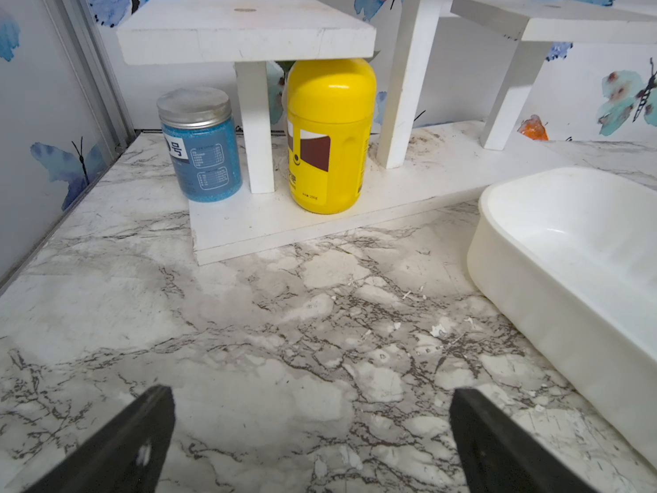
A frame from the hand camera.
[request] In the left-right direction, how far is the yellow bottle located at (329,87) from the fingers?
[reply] right by 13 millimetres
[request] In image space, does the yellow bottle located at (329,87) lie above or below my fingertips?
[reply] above
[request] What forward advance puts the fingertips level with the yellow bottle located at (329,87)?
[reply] approximately 170 millimetres
